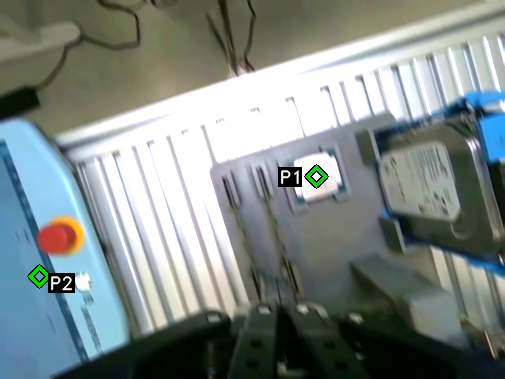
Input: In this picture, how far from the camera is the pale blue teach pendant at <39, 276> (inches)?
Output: Approximately 12.1 inches.
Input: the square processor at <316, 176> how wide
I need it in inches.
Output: I'd say 2.0 inches.
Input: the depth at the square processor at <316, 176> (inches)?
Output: 12.6 inches.
